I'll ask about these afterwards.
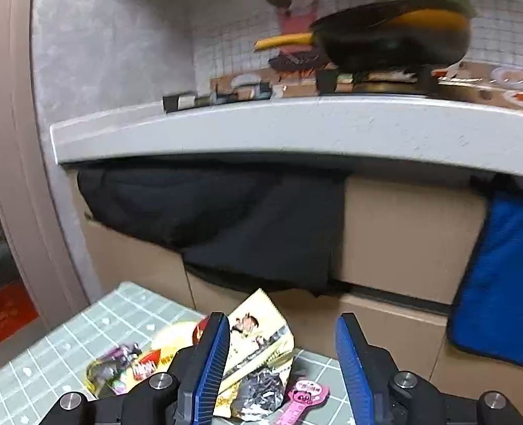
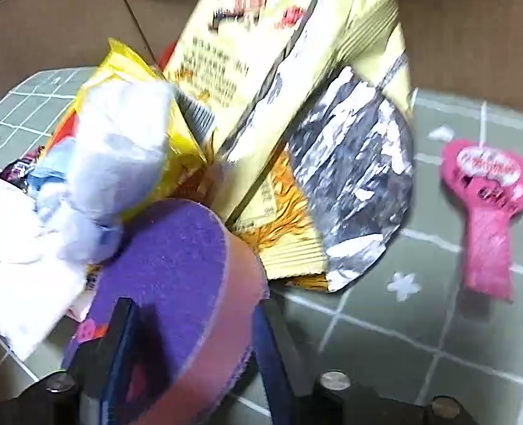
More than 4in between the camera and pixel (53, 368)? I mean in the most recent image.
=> yes
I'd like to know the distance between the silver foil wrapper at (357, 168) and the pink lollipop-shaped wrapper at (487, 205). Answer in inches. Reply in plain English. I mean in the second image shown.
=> The distance is about 2.6in.
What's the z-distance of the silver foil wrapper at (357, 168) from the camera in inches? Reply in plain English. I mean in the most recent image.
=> About 5.6in from the camera.
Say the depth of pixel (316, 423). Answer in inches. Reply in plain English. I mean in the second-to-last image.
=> Approximately 12.2in.
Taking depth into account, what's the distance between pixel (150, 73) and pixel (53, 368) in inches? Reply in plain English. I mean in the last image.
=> My estimate is 5.9in.
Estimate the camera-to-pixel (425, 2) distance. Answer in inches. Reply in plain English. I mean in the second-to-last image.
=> The camera is 13.0in from pixel (425, 2).
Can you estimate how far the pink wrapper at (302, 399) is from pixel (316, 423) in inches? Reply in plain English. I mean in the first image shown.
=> Looks like 1.4in.
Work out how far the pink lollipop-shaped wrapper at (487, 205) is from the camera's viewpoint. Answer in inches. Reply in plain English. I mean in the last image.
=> I'd say 5.9in.
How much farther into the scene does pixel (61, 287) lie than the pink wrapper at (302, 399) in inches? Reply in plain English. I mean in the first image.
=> The gap is 18.7in.
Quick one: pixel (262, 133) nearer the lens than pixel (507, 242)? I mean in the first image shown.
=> no
